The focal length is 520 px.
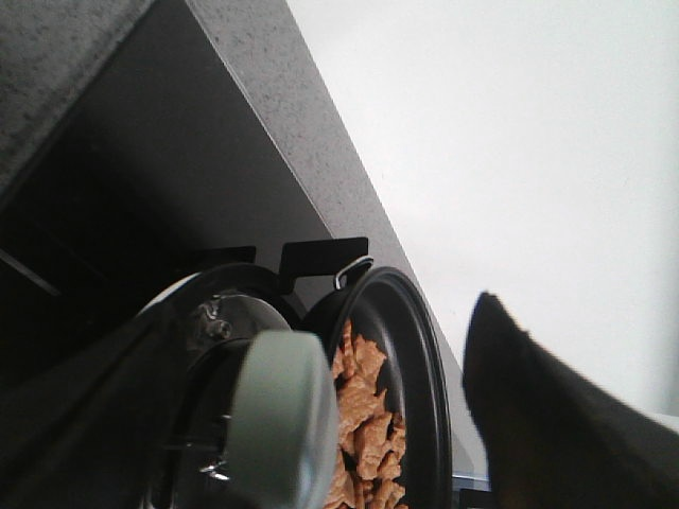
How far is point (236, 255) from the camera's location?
0.888ft

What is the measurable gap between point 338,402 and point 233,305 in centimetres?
7.8

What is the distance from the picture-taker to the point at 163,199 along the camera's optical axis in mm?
226

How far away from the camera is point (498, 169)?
42.9 centimetres

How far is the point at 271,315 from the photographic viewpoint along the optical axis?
28.0 centimetres

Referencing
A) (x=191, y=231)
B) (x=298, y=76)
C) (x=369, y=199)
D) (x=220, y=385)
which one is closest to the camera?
(x=220, y=385)

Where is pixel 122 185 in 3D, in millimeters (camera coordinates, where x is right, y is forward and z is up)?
(-86, 206, 18)

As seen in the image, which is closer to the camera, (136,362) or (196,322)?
(136,362)

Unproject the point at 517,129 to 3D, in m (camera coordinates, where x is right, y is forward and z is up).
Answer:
(0.133, 0.393, 0.076)

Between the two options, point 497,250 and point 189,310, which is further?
point 497,250

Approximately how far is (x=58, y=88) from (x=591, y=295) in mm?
521

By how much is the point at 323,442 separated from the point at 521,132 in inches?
13.63

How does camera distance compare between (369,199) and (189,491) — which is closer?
(189,491)

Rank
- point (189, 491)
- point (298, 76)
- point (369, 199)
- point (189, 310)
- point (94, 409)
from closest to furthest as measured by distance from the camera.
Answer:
point (94, 409) < point (189, 491) < point (189, 310) < point (298, 76) < point (369, 199)

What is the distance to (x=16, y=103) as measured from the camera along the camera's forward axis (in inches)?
6.75

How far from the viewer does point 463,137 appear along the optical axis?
41.0 centimetres

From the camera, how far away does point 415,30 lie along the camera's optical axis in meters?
0.345

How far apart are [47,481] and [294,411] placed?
0.035 metres

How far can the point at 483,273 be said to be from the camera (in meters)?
0.552

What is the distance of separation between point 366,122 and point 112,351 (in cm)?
35.6

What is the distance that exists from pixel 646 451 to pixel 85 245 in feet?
0.588

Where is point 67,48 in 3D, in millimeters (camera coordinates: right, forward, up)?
(-99, 191, 67)

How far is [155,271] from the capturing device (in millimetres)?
218
